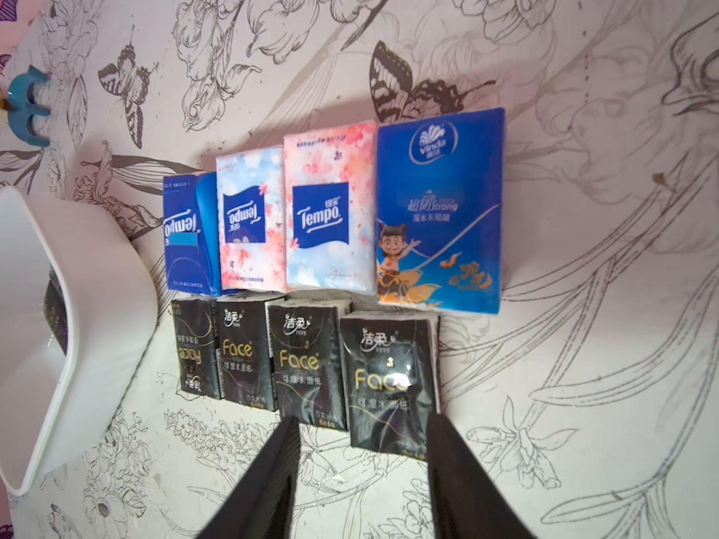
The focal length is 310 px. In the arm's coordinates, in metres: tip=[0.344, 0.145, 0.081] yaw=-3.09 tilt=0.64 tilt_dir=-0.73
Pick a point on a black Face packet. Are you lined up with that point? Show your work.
Black Face packet: at (390, 341)
Spot straight below the gripper: (418, 373)
Offset right in the picture ~ -0.013 m
Offset up in the picture ~ 0.012 m
Picture right, in the arm's axes = (cos(yaw), sin(yaw)) = (cos(-3.09), sin(-3.09)) = (-0.999, -0.052)
Picture up, in the arm's axes = (-sin(yaw), cos(yaw)) = (0.052, -0.999)
Move = offset right * picture right + offset up * picture up = -0.013 * (-0.999, -0.052) + 0.012 * (0.052, -0.999) = (0.014, -0.011) m
Target = tip + move = (0.344, 0.145) + (0.014, -0.011) = (0.358, 0.134) m
Length of the move = sqrt(0.014**2 + (-0.011)**2) = 0.018 m
Lined up (within 0.02 m)? 0.018 < 0.02, so yes
